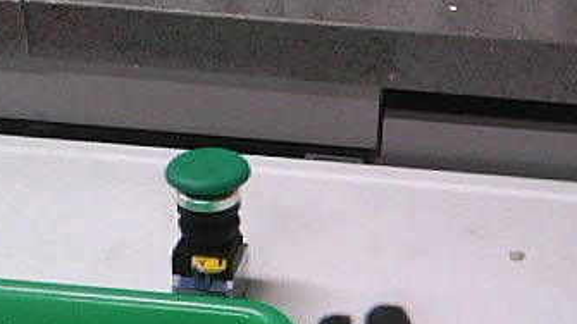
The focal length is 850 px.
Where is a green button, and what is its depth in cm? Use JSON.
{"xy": [209, 171], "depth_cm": 38.2}
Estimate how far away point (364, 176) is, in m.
0.54
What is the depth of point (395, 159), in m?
0.56
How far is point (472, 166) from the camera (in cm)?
55.9
